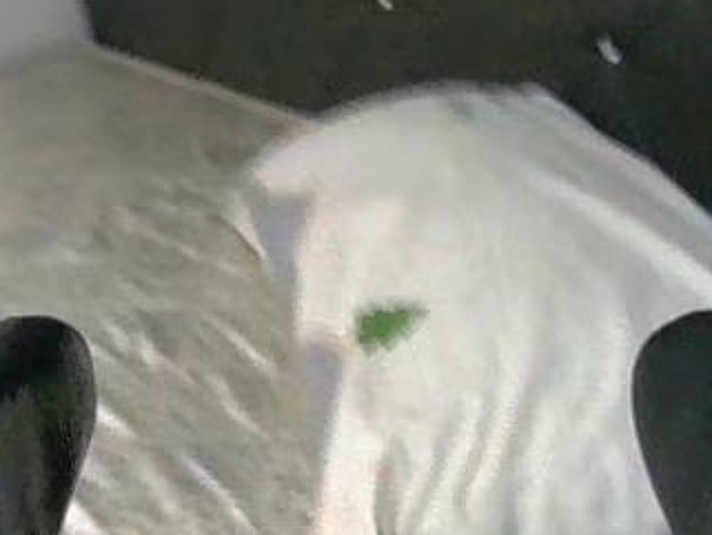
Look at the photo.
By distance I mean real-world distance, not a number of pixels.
From the spot at (420, 236) to the spot at (480, 274) it is 0.062 m.
The distance from the spot at (344, 407) to the spot at (160, 516) is 0.181 m.
The depth at the spot at (420, 236) is 0.614 m.
From where the picture was taken, the spot at (160, 516) is about 0.605 m away.
Between the spot at (96, 258) and the spot at (480, 274), the one closer to the camera is the spot at (480, 274).
The spot at (482, 400) appears at a camera distance of 0.493 m.
